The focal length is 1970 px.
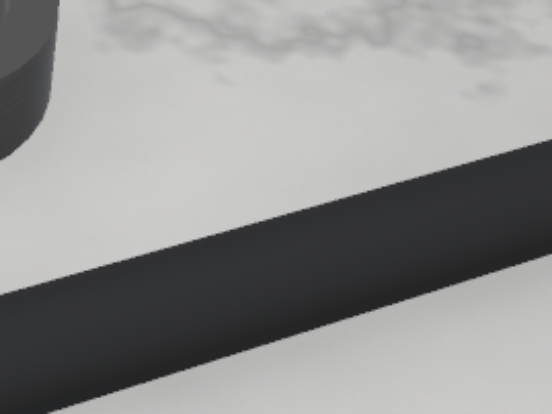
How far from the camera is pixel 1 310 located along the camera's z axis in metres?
0.371

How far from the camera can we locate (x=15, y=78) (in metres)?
0.440

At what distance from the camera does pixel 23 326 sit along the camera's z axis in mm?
369

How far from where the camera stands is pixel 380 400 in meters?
0.406
